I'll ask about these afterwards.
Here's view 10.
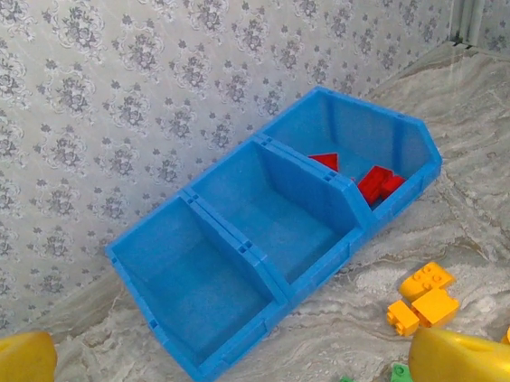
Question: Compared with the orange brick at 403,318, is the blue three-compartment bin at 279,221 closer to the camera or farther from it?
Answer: Farther.

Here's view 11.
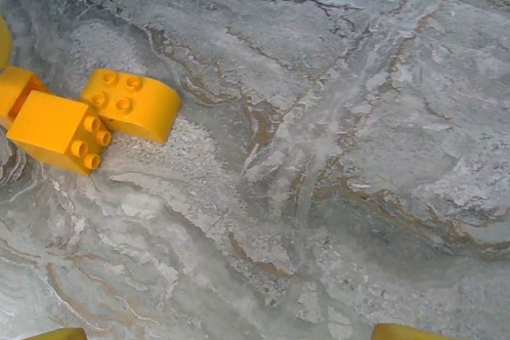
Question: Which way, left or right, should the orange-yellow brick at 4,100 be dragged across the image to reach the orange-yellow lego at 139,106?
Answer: Right.

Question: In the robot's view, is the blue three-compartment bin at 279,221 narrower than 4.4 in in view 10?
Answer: No.

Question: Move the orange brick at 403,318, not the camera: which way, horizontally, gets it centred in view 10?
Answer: Left.

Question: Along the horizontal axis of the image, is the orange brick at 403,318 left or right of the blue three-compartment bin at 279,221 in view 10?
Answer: Right.

